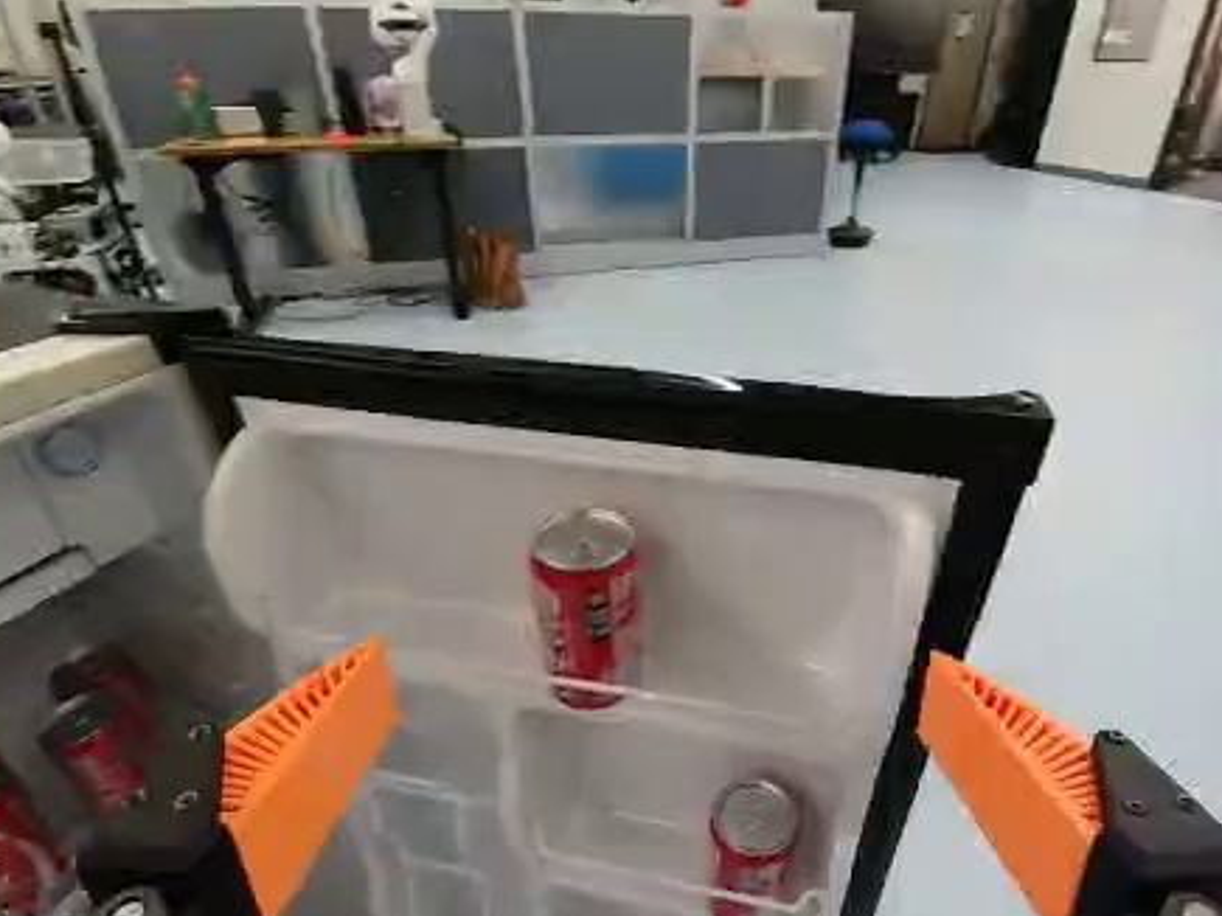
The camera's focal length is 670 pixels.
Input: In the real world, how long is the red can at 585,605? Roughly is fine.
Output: 0.11 m
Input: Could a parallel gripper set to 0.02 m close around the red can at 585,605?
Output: no
